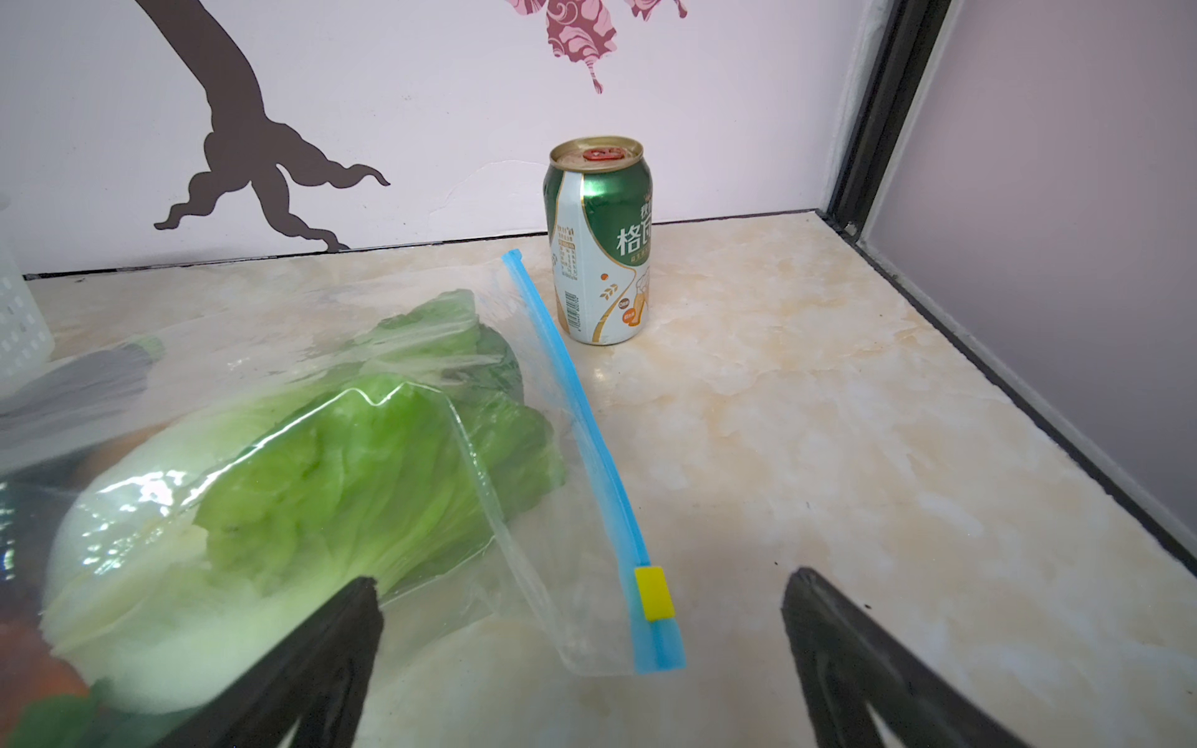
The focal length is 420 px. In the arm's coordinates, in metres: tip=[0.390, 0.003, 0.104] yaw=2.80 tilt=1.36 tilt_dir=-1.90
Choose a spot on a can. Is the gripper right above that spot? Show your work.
Can: at (596, 180)
Spot straight below the gripper: (594, 714)
Error right in the image ≈ 0.014 m
Error up in the image ≈ 0.188 m
Image right, in the arm's axes = (cos(yaw), sin(yaw)) = (cos(2.80), sin(2.80)) = (-0.942, 0.335)
Image up, in the arm's axes = (-sin(yaw), cos(yaw)) = (-0.335, -0.942)
Move = error right · image right + error up · image up = 0.014 · (-0.942, 0.335) + 0.188 · (-0.335, -0.942) = (-0.076, -0.172) m
Target = tip + move = (0.390, 0.003) + (-0.076, -0.172) = (0.314, -0.169) m
Distance to move = √((-0.076)² + (-0.172)²) = 0.188 m
Lined up (within 0.02 m)? 0.188 ≥ 0.02, so no
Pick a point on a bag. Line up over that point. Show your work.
Bag: at (251, 458)
Spot straight below the gripper: (594, 714)
Error right in the image ≈ -0.103 m
Error up in the image ≈ 0.044 m
Image right, in the arm's axes = (cos(yaw), sin(yaw)) = (cos(2.80), sin(2.80)) = (-0.942, 0.335)
Image up, in the arm's axes = (-sin(yaw), cos(yaw)) = (-0.335, -0.942)
Move = error right · image right + error up · image up = -0.103 · (-0.942, 0.335) + 0.044 · (-0.335, -0.942) = (0.082, -0.076) m
Target = tip + move = (0.390, 0.003) + (0.082, -0.076) = (0.472, -0.073) m
Distance to move = √(0.082² + (-0.076)²) = 0.112 m
Lined up before moving (within 0.02 m)? 0.112 ≥ 0.02, so no
